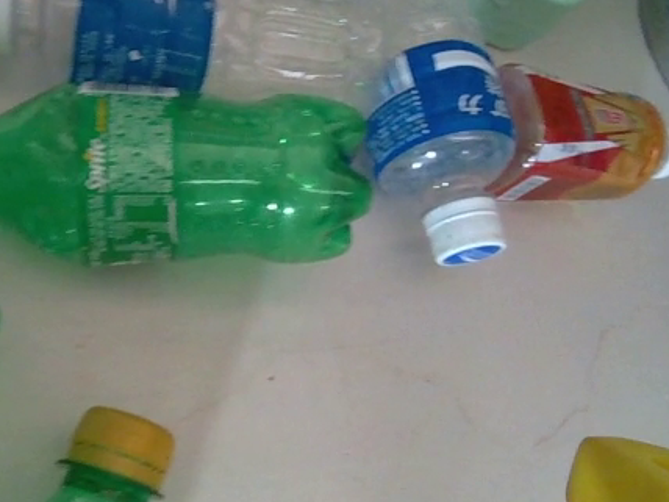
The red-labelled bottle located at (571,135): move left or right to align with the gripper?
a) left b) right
a
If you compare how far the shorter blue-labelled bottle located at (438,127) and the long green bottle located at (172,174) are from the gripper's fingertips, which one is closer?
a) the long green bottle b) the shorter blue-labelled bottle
a
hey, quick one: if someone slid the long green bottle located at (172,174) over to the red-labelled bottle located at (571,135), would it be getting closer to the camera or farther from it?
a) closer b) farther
b
